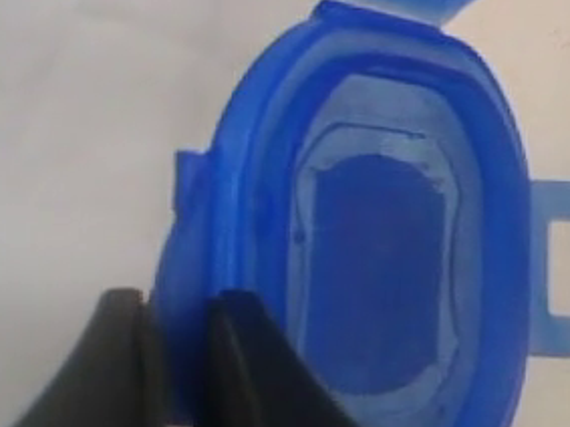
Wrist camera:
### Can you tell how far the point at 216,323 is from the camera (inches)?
4.6

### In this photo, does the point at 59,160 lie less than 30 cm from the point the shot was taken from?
no

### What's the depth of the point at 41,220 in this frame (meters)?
0.449

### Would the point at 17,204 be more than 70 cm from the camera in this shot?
no

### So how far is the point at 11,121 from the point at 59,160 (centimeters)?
2.8

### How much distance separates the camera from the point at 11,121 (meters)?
0.442

